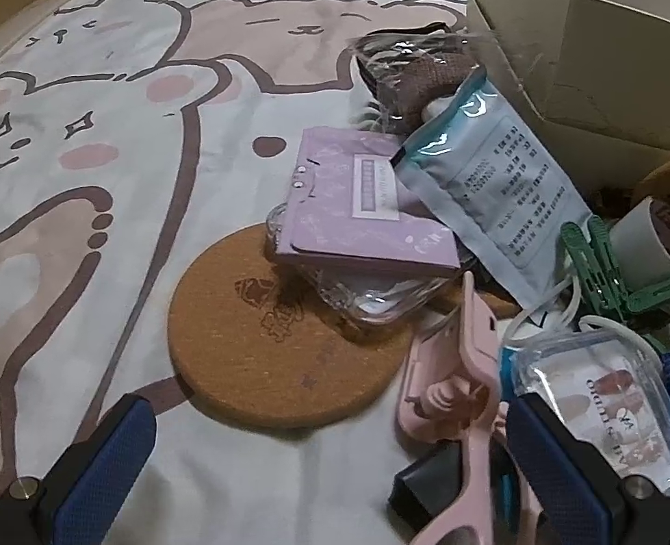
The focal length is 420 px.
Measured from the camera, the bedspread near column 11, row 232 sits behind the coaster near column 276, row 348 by 5 centimeters.
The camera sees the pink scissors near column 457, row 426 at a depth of 12 centimeters.
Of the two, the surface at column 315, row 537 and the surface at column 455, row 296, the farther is the surface at column 455, row 296.
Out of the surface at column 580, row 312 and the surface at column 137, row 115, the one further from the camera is the surface at column 137, row 115.
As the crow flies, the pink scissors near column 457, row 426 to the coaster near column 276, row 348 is 7 centimeters.
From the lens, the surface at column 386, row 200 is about 17 centimeters away.
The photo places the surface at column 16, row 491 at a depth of 6 centimeters.
